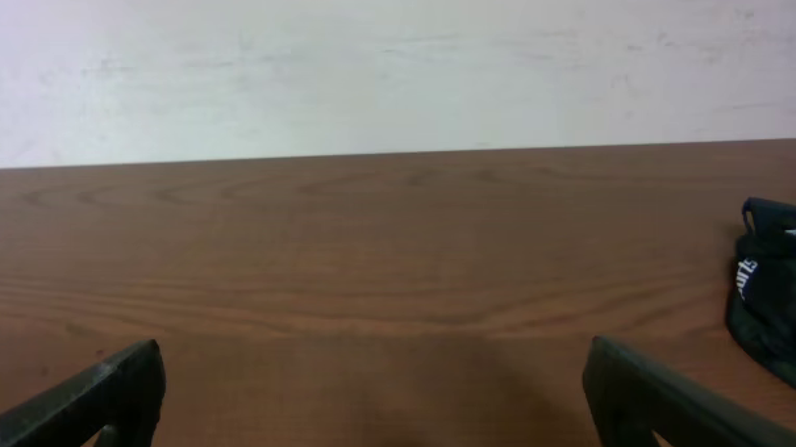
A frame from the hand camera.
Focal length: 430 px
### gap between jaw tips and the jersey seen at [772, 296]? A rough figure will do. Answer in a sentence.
The jersey seen at [772, 296] is located 0.34 m from the end effector's fingertips.

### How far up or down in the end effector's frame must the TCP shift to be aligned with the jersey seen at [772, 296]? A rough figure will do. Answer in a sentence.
In the gripper's frame, the vertical correction needed to align with the jersey seen at [772, 296] is 0.10 m down.

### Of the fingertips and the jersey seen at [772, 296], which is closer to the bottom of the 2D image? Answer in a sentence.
The fingertips are nearer the bottom of the 2D image than the jersey seen at [772, 296].

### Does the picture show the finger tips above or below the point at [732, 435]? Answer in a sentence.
In the picture, the finger tips are above the point at [732, 435].

